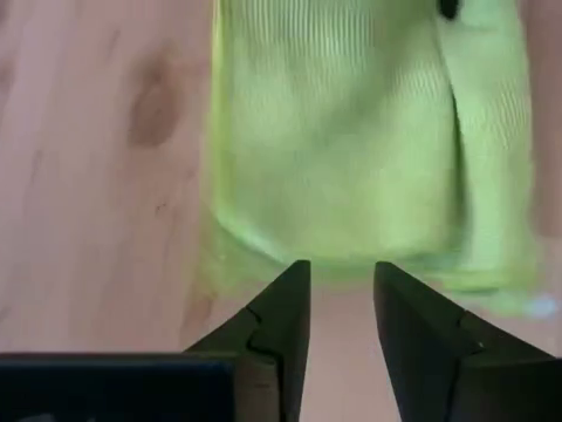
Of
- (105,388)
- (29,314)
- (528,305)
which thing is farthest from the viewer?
(528,305)

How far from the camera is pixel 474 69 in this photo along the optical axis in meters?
0.153

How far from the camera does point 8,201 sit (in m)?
0.129

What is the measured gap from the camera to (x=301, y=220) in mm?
147

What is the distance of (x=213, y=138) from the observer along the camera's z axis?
142 millimetres

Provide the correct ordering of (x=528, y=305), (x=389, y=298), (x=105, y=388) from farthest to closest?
(x=528, y=305)
(x=389, y=298)
(x=105, y=388)

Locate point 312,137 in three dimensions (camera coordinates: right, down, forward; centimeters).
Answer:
(1.2, -2.9, 14.8)

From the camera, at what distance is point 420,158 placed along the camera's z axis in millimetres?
154

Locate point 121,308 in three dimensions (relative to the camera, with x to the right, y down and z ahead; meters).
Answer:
(-0.054, 0.034, 0.134)

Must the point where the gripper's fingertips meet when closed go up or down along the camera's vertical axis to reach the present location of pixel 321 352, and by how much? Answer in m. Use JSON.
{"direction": "down", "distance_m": 0.036}

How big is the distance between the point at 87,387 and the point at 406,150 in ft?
0.468

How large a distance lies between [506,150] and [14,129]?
0.183m

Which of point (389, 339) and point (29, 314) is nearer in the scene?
point (389, 339)

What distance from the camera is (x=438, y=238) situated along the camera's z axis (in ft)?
0.511

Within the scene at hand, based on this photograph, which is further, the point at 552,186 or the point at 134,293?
the point at 552,186

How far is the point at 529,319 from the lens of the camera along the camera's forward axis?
0.557 ft

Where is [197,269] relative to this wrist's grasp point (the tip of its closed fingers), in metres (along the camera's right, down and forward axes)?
(-0.050, 0.001, 0.032)

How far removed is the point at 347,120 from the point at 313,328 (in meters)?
0.083

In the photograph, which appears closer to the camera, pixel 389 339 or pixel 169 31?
pixel 389 339

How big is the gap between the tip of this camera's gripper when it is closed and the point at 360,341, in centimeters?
5.6

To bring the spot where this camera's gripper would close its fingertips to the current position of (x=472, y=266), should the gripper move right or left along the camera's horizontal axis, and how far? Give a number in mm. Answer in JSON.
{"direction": "right", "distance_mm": 63}

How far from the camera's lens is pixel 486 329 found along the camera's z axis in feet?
0.209

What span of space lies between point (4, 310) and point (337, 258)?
114 mm

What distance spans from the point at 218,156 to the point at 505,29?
13.3cm

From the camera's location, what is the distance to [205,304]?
0.140 meters

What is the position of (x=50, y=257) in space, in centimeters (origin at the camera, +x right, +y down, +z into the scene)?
(-7.5, 1.5, 13.1)

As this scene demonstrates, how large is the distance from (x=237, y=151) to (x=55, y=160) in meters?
0.059
